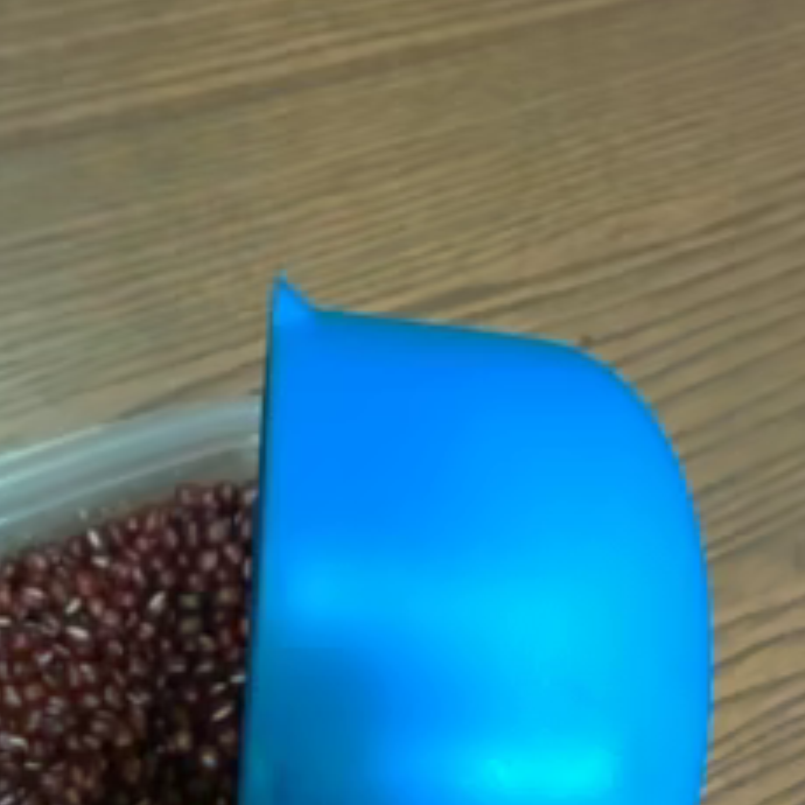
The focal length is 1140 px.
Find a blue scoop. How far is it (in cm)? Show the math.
Position in the image: (484, 663)
Edges: (253, 639), (707, 668)
Size in the image = √((707 - 253)² + (668 - 639)²) = 455 px
True size ≈ 4.5 cm
Depth = focal length · true size / size in the image = 1140 · 4.5 / 455 = 11.3 cm
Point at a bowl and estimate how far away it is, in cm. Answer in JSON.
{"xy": [19, 498], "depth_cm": 24.3}
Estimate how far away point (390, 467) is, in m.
0.11
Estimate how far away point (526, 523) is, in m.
0.11
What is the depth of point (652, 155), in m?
0.40
